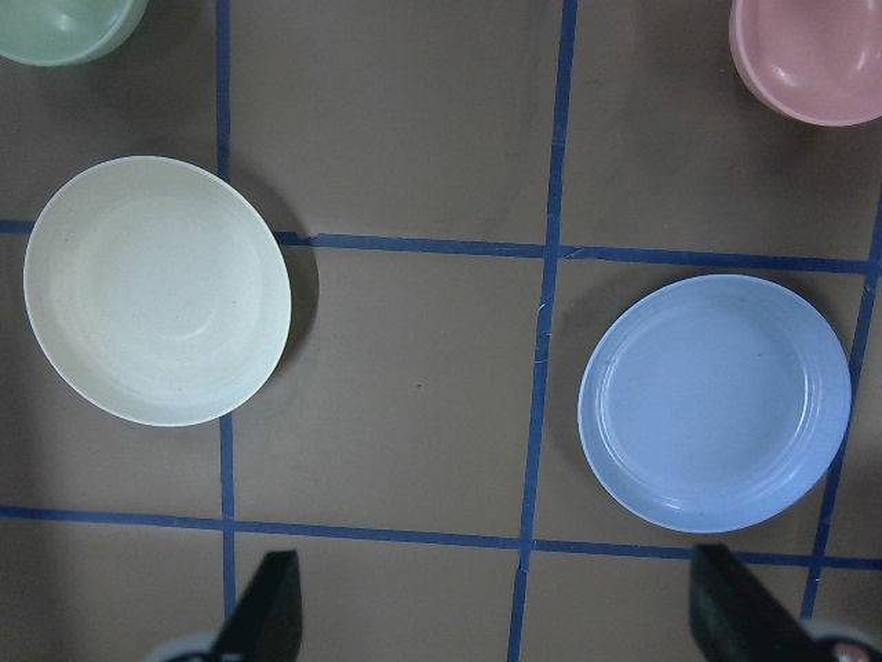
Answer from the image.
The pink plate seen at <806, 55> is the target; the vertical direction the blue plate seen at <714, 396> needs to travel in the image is up.
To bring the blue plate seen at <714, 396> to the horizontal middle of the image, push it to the left.
